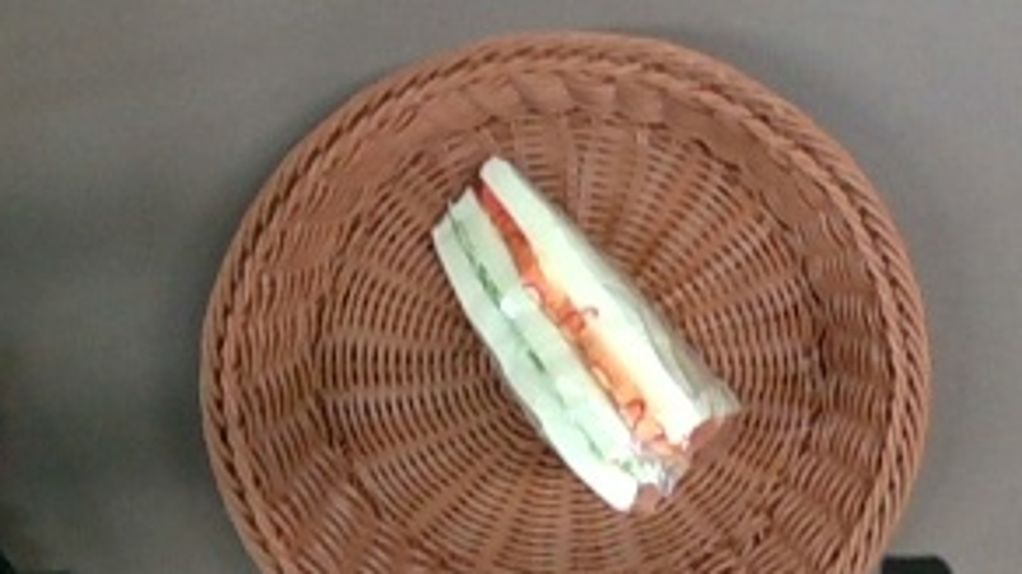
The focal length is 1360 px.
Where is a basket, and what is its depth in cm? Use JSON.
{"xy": [397, 498], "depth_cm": 59.6}
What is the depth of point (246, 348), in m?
0.542
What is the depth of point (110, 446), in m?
0.598
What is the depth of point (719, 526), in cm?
60.2
